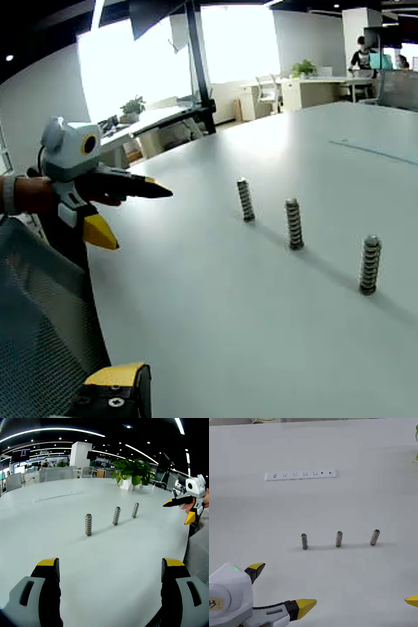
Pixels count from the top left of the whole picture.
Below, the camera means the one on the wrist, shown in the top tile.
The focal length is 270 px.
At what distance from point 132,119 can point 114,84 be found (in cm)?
104.6

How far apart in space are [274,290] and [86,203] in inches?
8.26

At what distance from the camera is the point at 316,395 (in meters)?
0.140

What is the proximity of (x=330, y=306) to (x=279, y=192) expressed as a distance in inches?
9.30

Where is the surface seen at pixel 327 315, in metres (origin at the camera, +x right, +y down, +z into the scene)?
(0.097, 0.090, 0.196)

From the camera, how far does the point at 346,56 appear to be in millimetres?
4064

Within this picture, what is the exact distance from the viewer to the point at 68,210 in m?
0.244

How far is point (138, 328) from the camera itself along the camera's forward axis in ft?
0.819

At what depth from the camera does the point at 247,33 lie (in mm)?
4112

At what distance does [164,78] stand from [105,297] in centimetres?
426.1

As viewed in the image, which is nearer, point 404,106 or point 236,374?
point 236,374

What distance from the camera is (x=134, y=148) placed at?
439.9 centimetres

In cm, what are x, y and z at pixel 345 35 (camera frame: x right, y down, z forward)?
(225.8, -352.7, 396.0)

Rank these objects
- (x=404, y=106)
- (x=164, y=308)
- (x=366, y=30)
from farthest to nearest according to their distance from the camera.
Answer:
(x=366, y=30)
(x=404, y=106)
(x=164, y=308)

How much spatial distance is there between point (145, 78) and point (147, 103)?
1.372ft

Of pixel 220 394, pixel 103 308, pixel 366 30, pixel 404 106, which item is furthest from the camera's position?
pixel 366 30

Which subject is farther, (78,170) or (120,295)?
(120,295)

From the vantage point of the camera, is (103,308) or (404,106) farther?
(404,106)

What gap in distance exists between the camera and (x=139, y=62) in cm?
371.5

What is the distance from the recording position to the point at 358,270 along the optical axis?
22.7 centimetres

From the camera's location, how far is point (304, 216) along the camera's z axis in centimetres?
33.6

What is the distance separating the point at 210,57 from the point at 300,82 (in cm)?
177.0

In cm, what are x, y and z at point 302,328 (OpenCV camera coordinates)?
(7.3, 9.9, 19.3)
